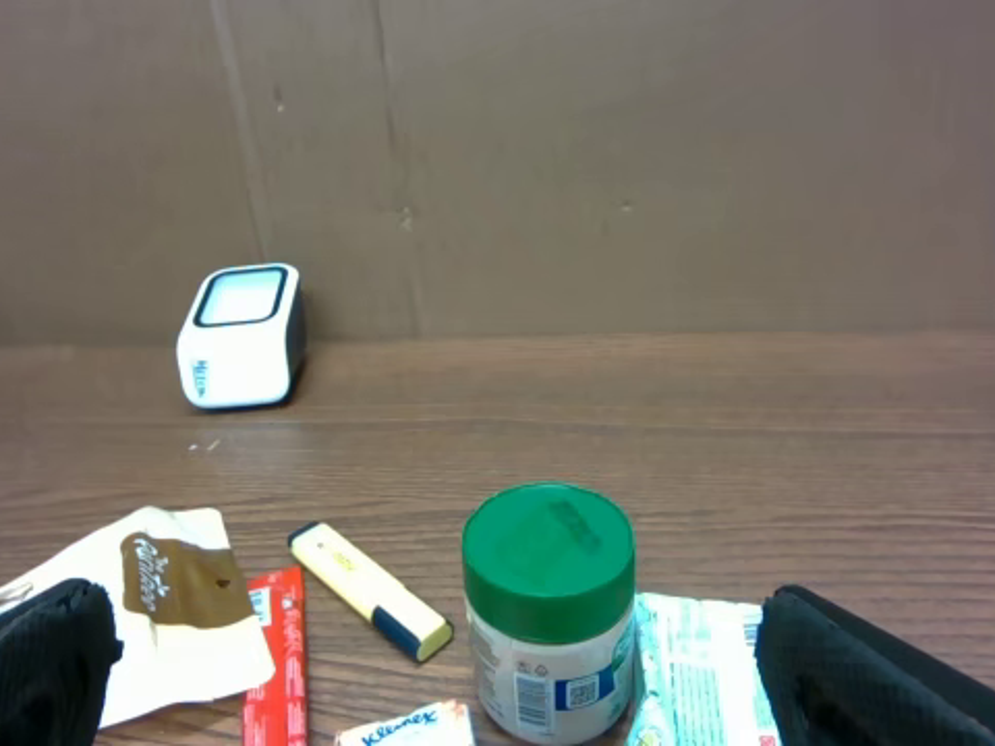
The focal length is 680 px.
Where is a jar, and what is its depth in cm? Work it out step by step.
Location: (550, 537)
Opposite edges: (469, 614), (631, 614)
Size in pixels = 631 - 469 = 162 px
Real size ~ 5.8 cm
Depth = focal length * real size / size in pixels = 680 * 5.8 / 162 = 24.3 cm
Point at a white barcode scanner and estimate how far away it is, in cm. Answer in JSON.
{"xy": [245, 330], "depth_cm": 53.8}
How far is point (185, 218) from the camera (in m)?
0.656
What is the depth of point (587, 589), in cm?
22.6
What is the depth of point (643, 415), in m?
0.484
